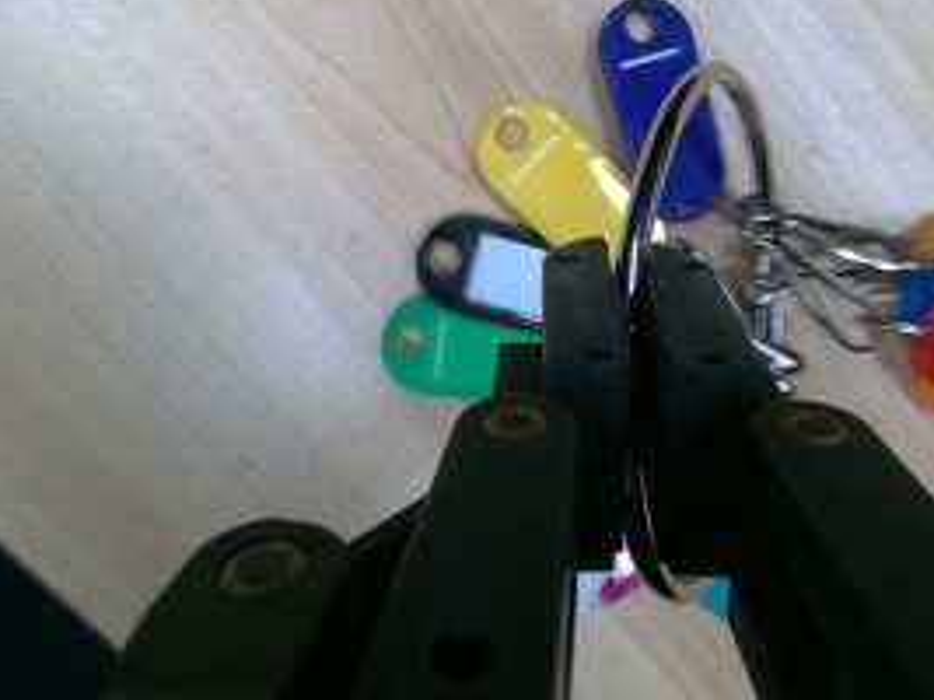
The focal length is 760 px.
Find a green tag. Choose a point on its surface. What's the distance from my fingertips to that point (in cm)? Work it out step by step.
Where the fingertips would meet: at (618, 324), depth ≈ 11.2 cm
Green tag: at (439, 341), depth ≈ 16.6 cm
Forward = object depth − fingertip depth = 16.6 − 11.2 = 5.4 cm
Right of the fingertips ≈ -3.5 cm
Down from the fingertips ≈ 0.7 cm
Distance = √(forward² + right² + down²) = √(5.4² + (-3.5)² + 0.7²) = 6.5 cm
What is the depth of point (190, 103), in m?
0.156
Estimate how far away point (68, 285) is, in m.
0.160
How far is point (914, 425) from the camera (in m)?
0.186
